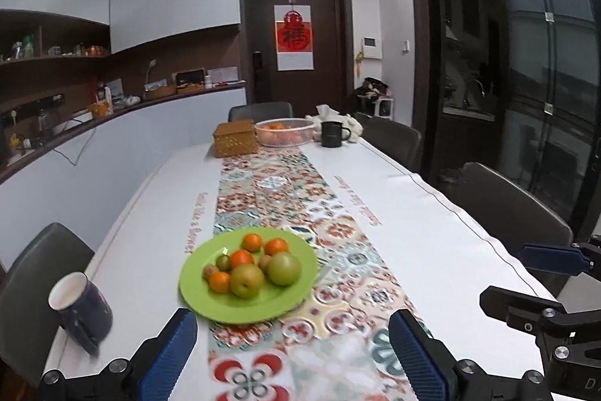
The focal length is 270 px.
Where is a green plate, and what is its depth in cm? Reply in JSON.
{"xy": [272, 301], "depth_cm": 36.0}
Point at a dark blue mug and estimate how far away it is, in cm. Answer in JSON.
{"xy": [84, 311], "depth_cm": 27.5}
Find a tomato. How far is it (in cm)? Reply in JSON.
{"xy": [277, 244], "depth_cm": 42.4}
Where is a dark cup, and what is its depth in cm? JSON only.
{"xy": [333, 129], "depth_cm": 94.8}
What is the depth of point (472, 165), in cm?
56.4
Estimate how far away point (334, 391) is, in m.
0.261
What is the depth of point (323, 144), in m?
0.994
